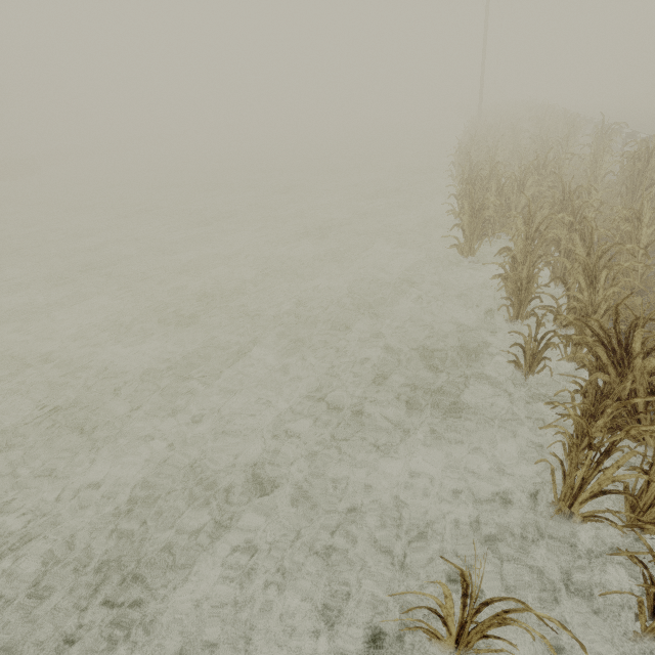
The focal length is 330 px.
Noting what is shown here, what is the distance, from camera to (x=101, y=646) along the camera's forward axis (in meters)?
2.81

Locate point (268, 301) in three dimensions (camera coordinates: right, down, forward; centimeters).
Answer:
(-139, -62, 772)

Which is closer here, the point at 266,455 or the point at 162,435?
the point at 266,455

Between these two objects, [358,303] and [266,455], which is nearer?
[266,455]

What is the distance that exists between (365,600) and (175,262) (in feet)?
34.1

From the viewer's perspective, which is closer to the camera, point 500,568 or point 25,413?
point 500,568

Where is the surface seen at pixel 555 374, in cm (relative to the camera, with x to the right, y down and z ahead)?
(333, 68, 479)

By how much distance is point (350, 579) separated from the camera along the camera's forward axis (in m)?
3.01

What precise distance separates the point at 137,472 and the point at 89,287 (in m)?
7.71

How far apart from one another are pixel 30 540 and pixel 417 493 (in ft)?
14.1

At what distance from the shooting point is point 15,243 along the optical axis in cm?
1470

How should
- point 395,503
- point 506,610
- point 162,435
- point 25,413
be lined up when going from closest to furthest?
point 506,610
point 395,503
point 162,435
point 25,413

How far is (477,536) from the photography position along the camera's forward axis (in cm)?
318

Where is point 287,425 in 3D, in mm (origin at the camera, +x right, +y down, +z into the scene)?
(-566, 1369, 4586)

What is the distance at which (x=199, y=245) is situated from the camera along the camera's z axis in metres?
11.9

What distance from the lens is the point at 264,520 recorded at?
139 inches

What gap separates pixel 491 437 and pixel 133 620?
413cm

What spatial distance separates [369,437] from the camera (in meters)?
4.26

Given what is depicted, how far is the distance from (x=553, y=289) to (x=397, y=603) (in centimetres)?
640

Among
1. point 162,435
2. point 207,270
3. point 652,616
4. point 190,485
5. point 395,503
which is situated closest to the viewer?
point 652,616

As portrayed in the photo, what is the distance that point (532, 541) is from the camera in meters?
3.09

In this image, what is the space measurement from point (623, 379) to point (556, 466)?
1188mm
